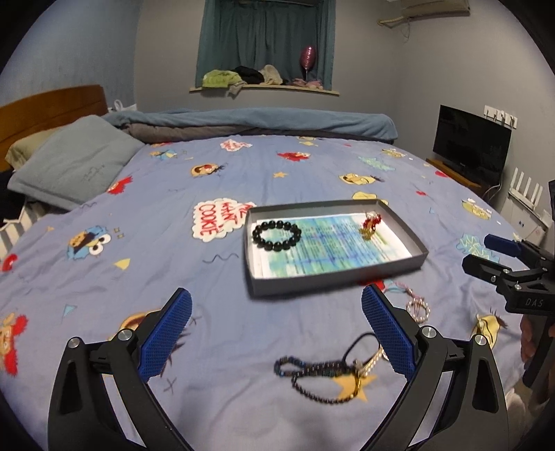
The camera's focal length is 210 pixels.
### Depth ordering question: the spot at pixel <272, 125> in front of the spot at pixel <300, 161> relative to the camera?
Nope.

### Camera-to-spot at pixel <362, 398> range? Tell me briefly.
It's about 16.1 centimeters away.

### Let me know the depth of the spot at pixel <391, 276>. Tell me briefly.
30.4 centimeters from the camera.

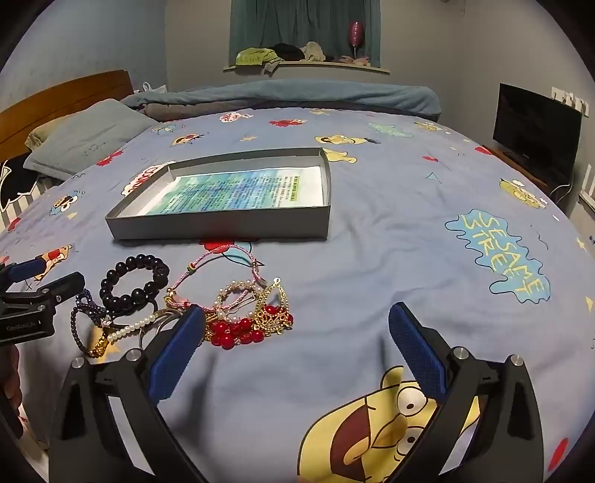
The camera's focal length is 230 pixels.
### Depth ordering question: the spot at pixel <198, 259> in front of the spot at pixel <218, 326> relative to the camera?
Nope.

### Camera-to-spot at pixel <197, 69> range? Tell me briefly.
It's about 166.7 centimeters away.

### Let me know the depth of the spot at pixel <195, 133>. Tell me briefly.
68.3 centimeters from the camera.

